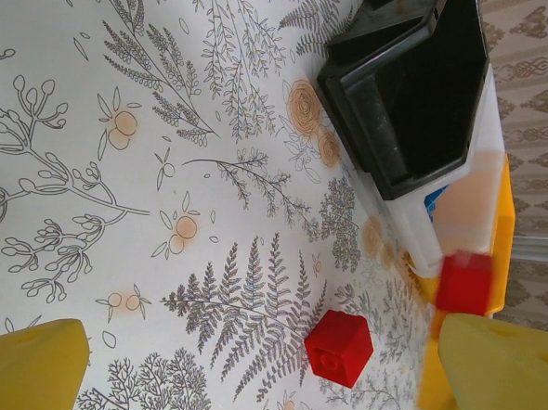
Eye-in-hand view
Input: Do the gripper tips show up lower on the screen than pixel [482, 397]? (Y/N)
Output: N.
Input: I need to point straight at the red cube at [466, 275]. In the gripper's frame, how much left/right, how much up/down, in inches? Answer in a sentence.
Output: To line the gripper up with the red cube at [466, 275] in its own frame, it should move 4.0 in right and 1.5 in down.
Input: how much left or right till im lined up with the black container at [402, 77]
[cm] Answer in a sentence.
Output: Centering the tool tip on the black container at [402, 77] calls for a sideways translation of 15.3 cm right.
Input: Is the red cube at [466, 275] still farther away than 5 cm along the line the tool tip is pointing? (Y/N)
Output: Y.
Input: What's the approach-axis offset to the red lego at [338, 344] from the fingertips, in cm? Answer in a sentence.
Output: Depth-wise, along the approach, the red lego at [338, 344] lies in front of the fingers by 11.0 cm.
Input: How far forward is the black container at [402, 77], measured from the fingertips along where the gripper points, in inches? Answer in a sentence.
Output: The fingertips would come level with the black container at [402, 77] after a forward move of 13.0 in.
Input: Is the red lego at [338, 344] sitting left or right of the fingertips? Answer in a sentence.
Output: With the gripper as reference, the red lego at [338, 344] sits to the right.
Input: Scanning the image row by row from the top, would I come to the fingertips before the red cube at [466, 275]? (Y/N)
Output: N.
